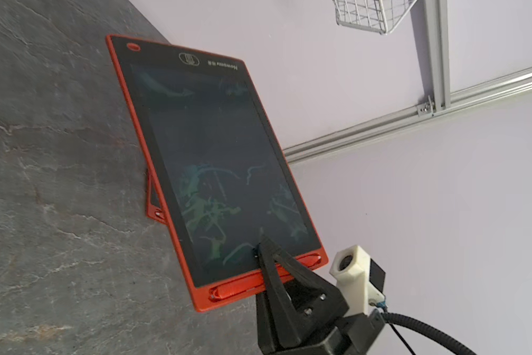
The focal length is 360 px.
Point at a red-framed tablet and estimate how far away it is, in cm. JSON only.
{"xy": [221, 178], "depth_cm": 29.0}
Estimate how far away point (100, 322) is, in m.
0.347
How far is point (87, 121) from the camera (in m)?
0.381
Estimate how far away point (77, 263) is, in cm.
33.7
